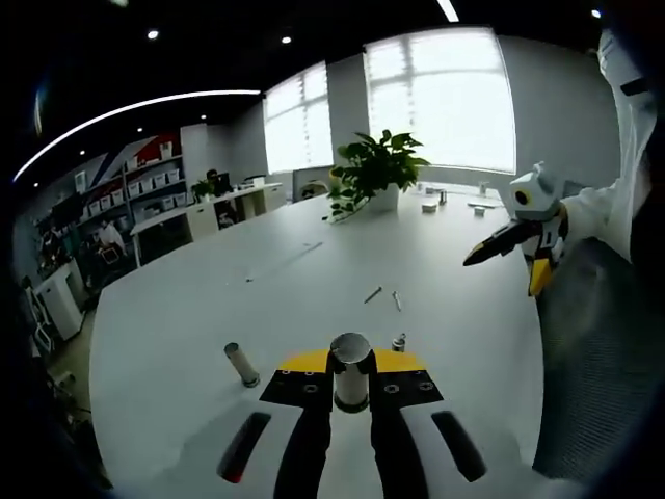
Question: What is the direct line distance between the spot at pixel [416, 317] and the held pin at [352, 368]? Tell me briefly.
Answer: Approximately 25.7 cm.

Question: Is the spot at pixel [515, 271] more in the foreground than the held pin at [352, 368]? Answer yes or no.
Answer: No

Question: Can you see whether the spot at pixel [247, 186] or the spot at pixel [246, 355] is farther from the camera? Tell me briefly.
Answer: I think the spot at pixel [247, 186].

